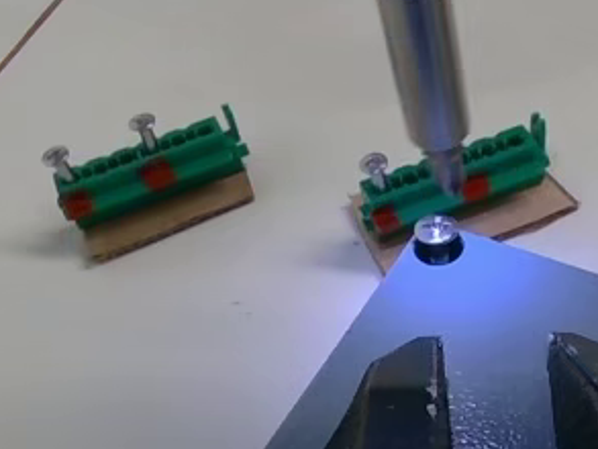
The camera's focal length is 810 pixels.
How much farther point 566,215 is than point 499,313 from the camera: 9cm.
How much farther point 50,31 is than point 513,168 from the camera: 11cm.
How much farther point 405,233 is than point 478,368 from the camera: 9cm.
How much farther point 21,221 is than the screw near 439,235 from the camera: 11cm.
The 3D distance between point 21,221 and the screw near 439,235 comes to 15cm.
